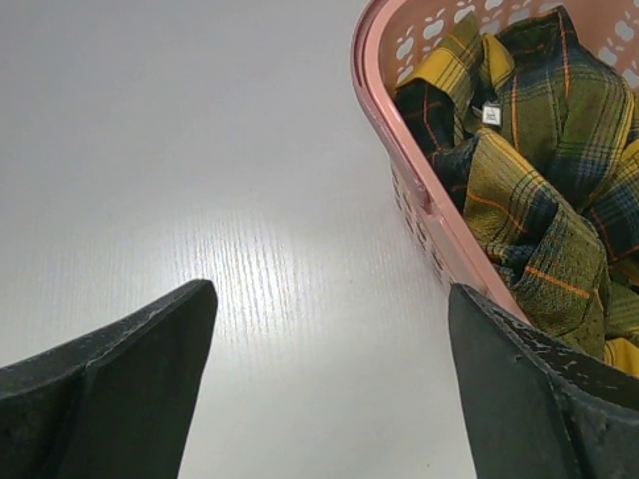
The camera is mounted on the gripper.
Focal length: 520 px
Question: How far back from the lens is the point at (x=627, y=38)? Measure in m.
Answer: 0.311 meters

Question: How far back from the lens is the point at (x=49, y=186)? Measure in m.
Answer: 0.458 meters

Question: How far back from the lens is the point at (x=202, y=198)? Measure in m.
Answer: 0.437 meters

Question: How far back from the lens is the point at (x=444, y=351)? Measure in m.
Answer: 0.371 meters

